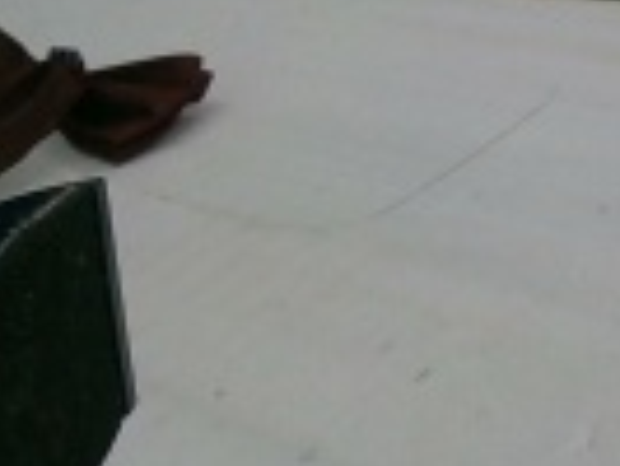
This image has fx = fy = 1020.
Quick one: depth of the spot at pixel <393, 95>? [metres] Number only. 0.386
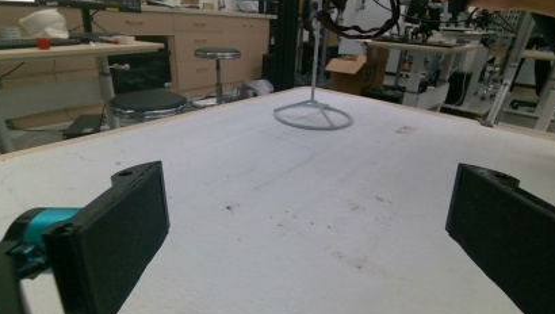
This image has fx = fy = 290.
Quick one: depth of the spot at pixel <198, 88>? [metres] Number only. 2.942
